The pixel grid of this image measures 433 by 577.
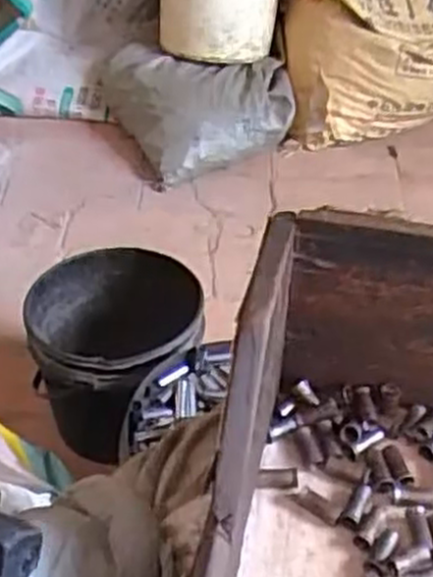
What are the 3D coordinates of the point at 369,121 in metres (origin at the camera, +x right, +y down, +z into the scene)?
(0.315, -0.344, 1.591)

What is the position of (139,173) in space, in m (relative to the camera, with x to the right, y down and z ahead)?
(-0.147, -0.222, 1.492)

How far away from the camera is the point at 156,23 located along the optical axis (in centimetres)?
167.4

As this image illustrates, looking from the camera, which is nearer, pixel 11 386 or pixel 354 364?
pixel 354 364

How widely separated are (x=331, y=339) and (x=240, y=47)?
120.3 centimetres

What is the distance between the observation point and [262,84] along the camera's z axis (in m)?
1.541

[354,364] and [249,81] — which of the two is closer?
[354,364]

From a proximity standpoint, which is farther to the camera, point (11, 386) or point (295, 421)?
point (11, 386)

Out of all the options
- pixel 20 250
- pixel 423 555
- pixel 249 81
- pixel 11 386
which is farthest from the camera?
pixel 249 81

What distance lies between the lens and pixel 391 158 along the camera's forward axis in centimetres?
162.0

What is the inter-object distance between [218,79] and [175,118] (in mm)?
159

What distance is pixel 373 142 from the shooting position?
1.624 metres

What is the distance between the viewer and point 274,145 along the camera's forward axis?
61.79 inches

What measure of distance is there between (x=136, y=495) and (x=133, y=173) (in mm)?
1079

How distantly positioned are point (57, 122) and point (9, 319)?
58.6cm

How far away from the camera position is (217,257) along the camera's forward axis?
135.8 cm

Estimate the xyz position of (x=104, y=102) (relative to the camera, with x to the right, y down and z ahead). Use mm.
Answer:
(-224, -373, 1544)

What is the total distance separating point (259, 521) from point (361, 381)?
0.109m

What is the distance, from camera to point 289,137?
156.8 cm

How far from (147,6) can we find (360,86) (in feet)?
1.703

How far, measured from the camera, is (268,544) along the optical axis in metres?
0.439

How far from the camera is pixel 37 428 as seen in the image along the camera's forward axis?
1042mm

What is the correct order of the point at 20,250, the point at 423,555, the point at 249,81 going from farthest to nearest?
1. the point at 249,81
2. the point at 20,250
3. the point at 423,555
